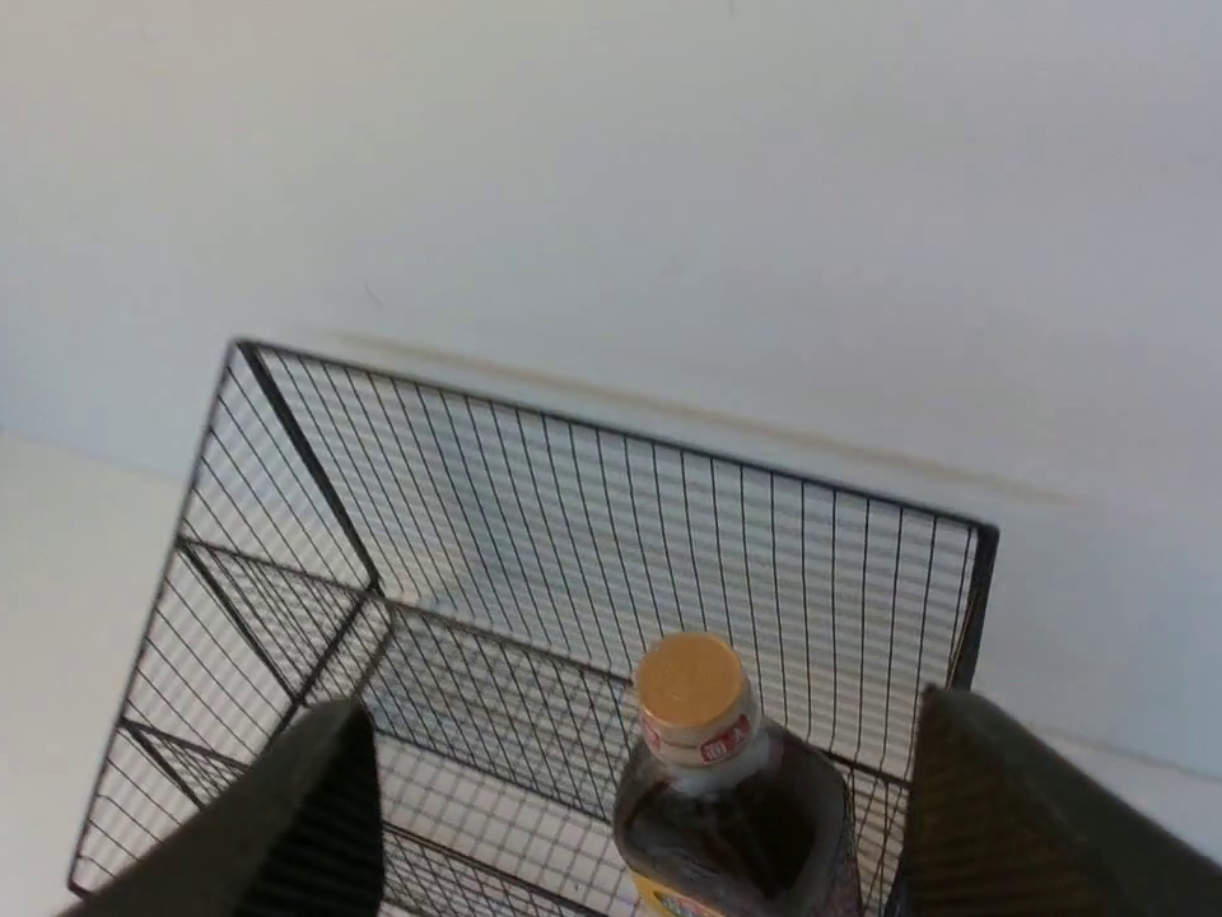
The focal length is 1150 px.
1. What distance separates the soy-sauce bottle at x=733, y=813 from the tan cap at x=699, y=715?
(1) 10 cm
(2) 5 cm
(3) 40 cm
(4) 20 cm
(2) 5 cm
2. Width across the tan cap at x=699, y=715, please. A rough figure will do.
4 cm
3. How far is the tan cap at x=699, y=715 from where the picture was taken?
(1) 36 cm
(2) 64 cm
(1) 36 cm
